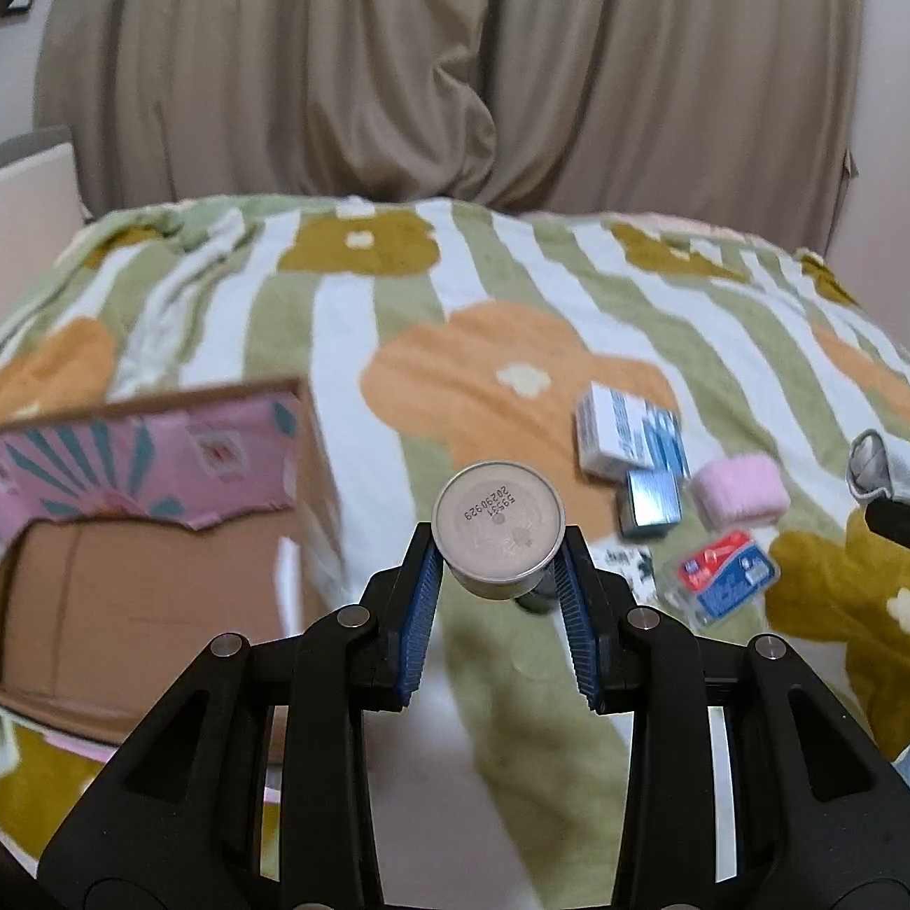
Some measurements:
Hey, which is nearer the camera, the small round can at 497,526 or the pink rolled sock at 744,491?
The small round can
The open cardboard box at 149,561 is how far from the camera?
About 20 cm
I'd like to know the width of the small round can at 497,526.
About 3 cm
